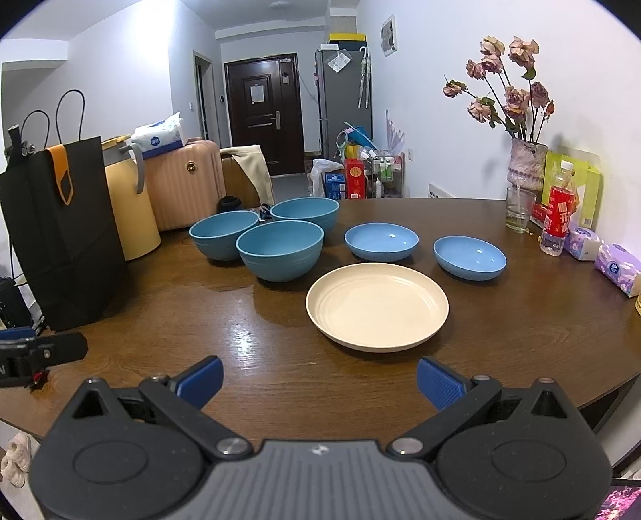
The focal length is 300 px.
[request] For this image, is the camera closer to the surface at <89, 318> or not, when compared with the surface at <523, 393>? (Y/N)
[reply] N.
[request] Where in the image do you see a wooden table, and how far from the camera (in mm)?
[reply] <280, 384>, 320 mm
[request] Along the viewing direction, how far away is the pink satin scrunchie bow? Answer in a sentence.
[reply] I'd need a view that shows the pink satin scrunchie bow, and this one doesn't.
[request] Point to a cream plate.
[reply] <376, 306>
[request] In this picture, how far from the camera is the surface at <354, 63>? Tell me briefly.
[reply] I'd estimate 2393 mm.
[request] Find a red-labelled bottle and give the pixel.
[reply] <559, 212>
